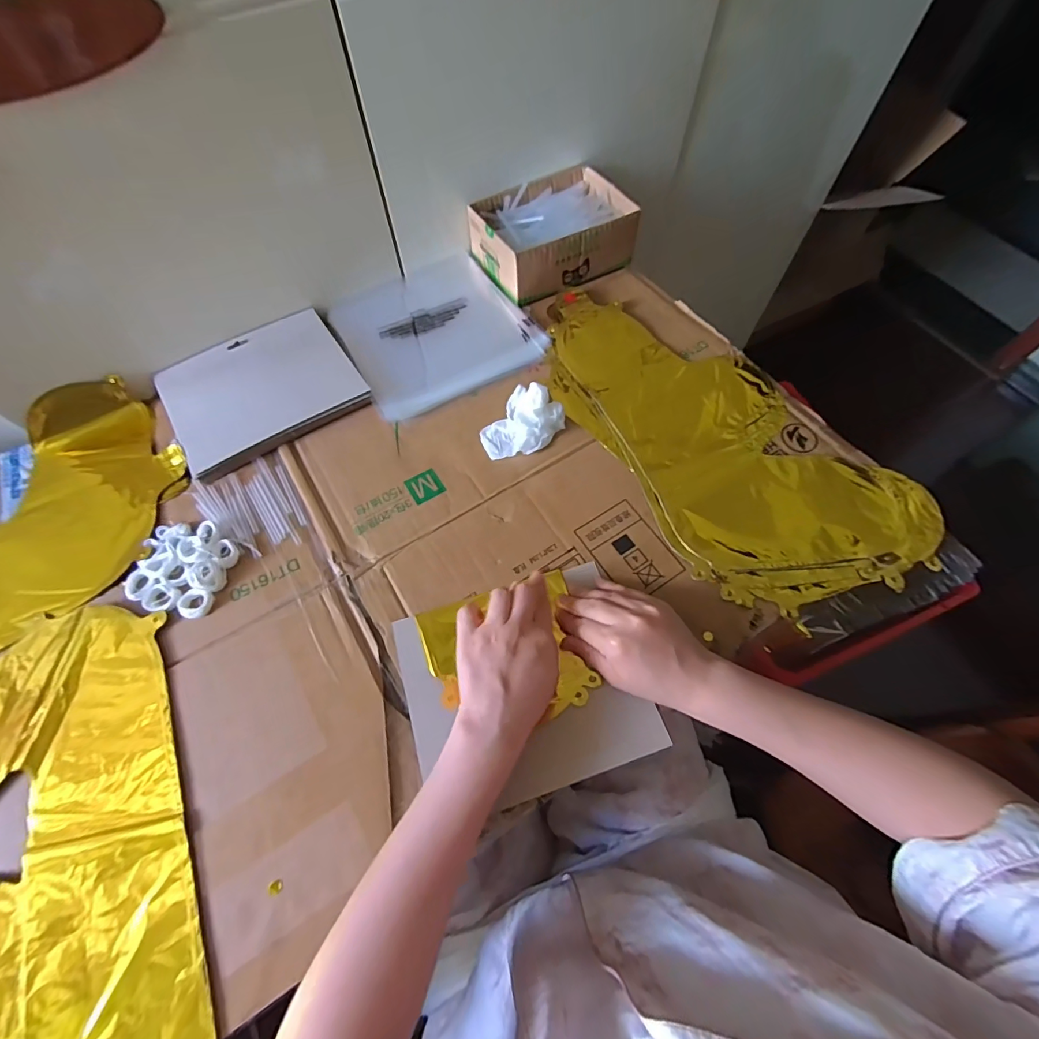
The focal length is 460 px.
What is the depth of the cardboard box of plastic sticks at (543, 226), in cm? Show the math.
Edges: (477, 261), (636, 203)
Actual size: about 21.9 cm
Size in pixels = sqrt((636 - 477)^2 + (261 - 203)^2) = 169 px
Depth = focal length * actual size / size in pixels = 460 * 21.9 / 169 = 59.6 cm
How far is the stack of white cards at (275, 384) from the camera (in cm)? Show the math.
Edges: (174, 433), (343, 348)
Actual size: about 21.3 cm
Size in pixels = sqrt((343 - 174)^2 + (433 - 348)^2) = 189 px
Depth = focal length * actual size / size in pixels = 460 * 21.3 / 189 = 51.8 cm
